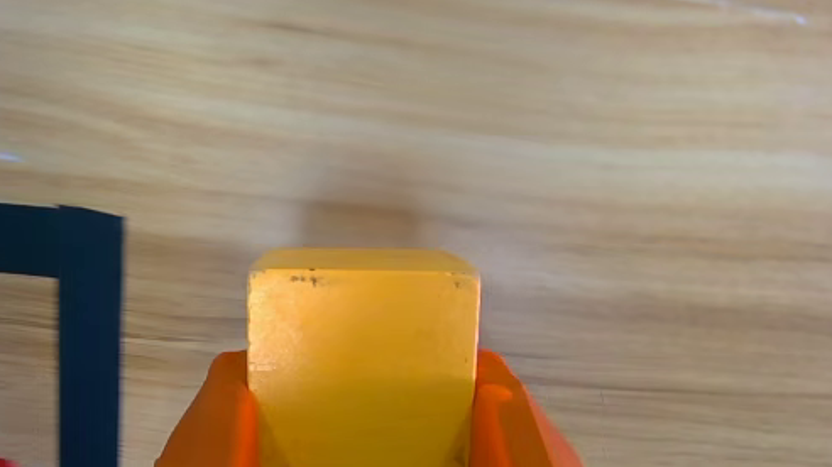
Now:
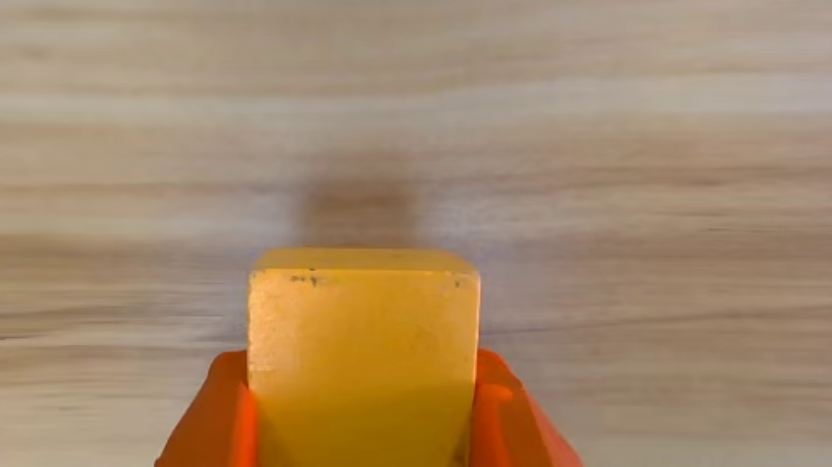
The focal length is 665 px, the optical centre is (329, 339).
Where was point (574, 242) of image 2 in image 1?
[770, 307]
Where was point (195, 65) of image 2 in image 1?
[422, 90]
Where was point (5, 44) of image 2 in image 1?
[232, 47]
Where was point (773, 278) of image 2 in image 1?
out of view
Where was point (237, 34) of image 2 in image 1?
[470, 65]
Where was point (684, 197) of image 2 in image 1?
out of view
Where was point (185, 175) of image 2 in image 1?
[392, 197]
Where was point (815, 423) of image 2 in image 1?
out of view
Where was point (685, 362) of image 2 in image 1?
out of view
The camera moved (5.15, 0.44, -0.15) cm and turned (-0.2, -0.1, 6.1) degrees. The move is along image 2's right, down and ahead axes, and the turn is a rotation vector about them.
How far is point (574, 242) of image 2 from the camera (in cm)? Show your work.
Same point in image 1: (770, 307)
Lens distortion: small
With the camera's turn undone = (770, 307) rotated by (0.2, 0.1, -6.1) degrees = (766, 258)
Disparity in x = 766 − 574 = 192 px
Pixels from centre = 766 − 329 = 437 px
Depth = (focal length × move right − pixels from centre × move ahead) / disparity = (665 × 5.15 − 437 × (-0.15)) / 192 = (3424.75 − (-65.55)) / 192 = 3490.3 / 192 = 18.2 cm
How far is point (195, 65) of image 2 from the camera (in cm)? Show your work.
Same point in image 1: (422, 90)
Lens distortion: small
With the camera's turn undone = (422, 90) rotated by (0.2, 0.1, -6.1) degrees = (396, 79)
Disparity in x = 396 − 195 = 201 px
Pixels from centre = 396 − 329 = 67 px
Depth = (focal length × move right − pixels from centre × move ahead) / disparity = (665 × 5.15 − 67 × (-0.15)) / 201 = (3424.75 − (-10.05)) / 201 = 3434.8 / 201 = 17.1 cm
